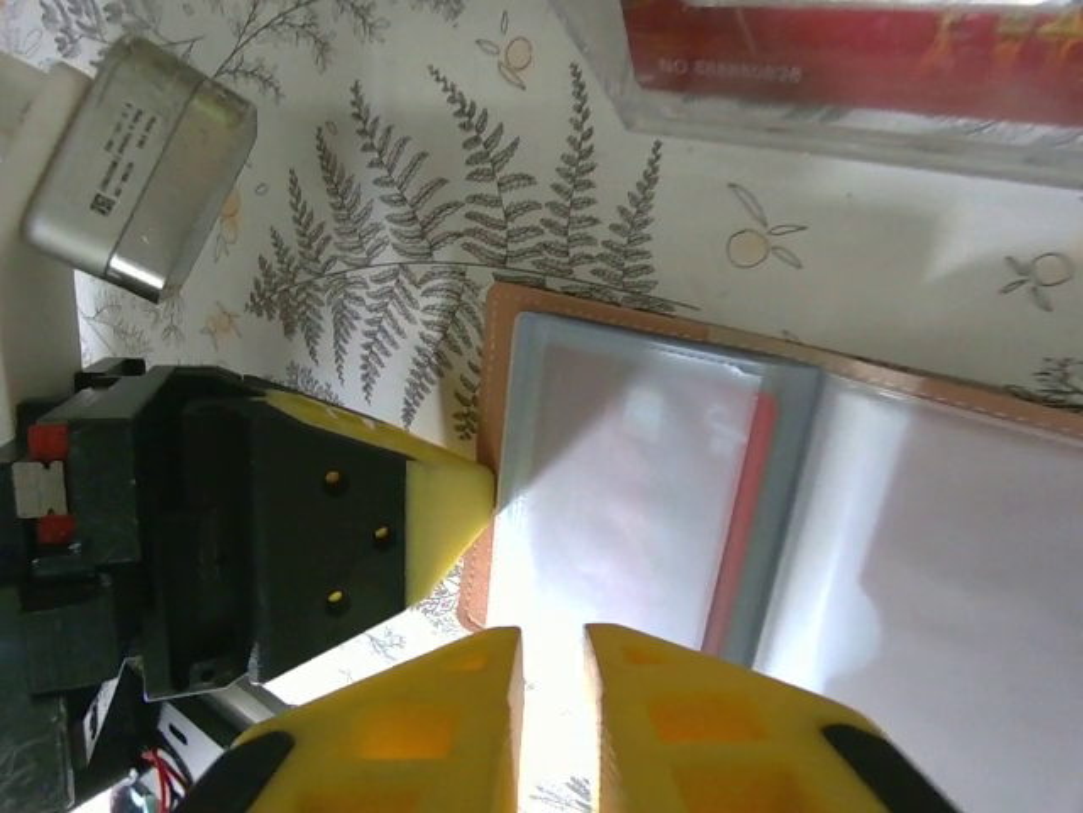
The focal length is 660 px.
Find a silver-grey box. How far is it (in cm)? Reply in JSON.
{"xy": [136, 170], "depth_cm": 11.5}
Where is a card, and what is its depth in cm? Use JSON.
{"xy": [745, 508], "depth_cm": 13.4}
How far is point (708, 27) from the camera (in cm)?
13.2
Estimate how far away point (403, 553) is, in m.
0.150
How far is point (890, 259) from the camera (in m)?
0.124
